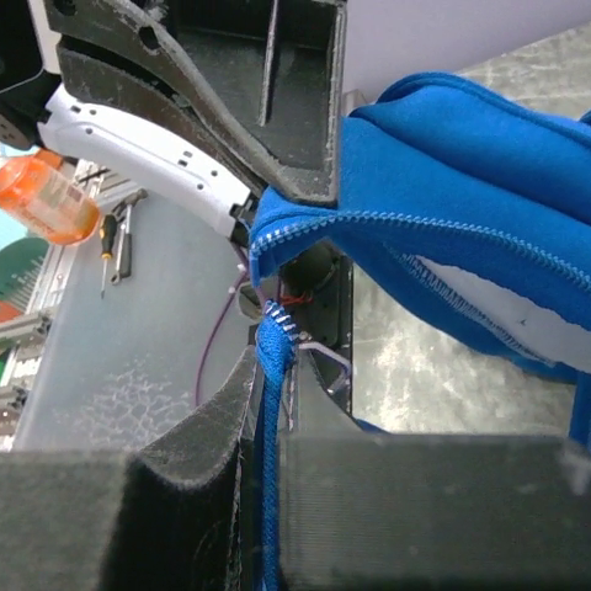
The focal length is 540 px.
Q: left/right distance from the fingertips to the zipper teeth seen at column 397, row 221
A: It comes to 3.2 centimetres to the right.
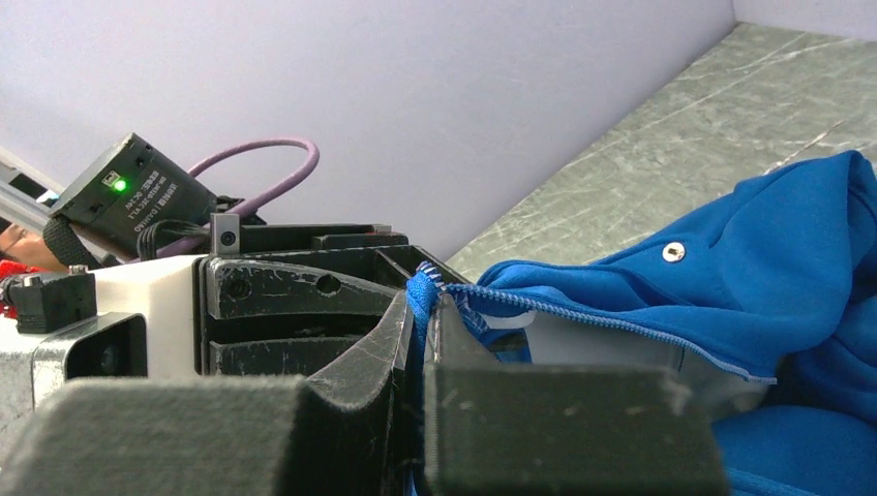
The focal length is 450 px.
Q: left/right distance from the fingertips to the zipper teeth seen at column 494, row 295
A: It comes to 2.5 centimetres to the right.
